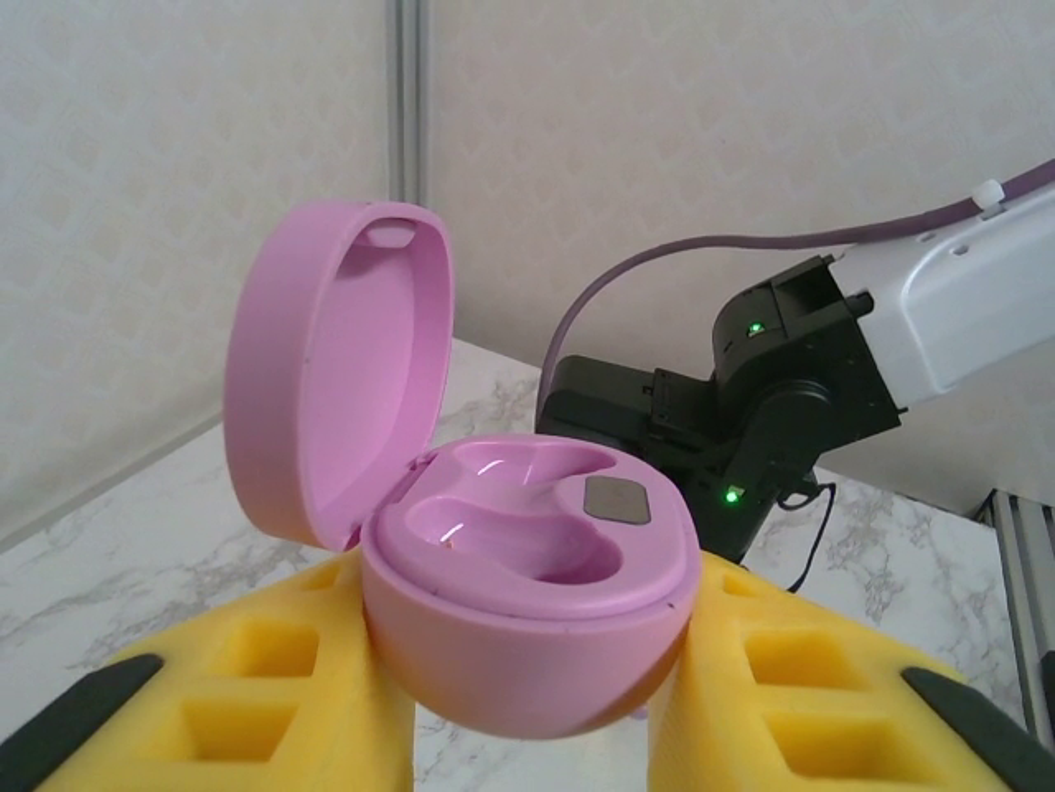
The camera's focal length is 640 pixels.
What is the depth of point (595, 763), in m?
0.391
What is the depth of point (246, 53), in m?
0.552
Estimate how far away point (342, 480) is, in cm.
8.3
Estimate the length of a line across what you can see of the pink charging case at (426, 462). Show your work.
Real span ≈ 5.9 cm
Edges: (253, 266), (640, 705)
Span in pixels = √((640 − 253)² + (705 − 266)²) = 585 px
